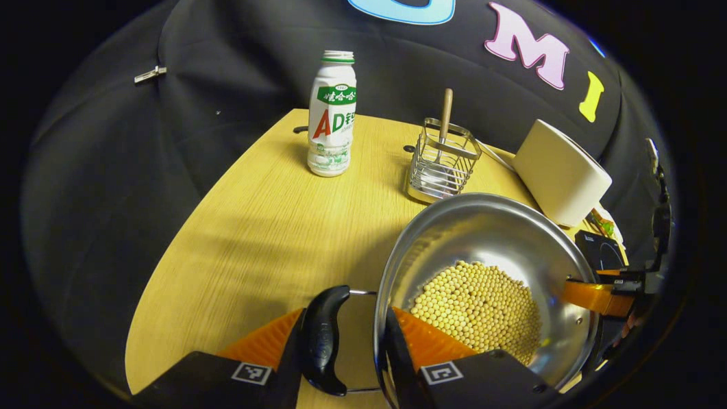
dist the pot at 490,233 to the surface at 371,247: 14cm
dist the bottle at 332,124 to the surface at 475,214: 20cm
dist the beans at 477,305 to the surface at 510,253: 10cm
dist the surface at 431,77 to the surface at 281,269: 64cm
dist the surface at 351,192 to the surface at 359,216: 5cm
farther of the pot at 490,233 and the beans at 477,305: the pot
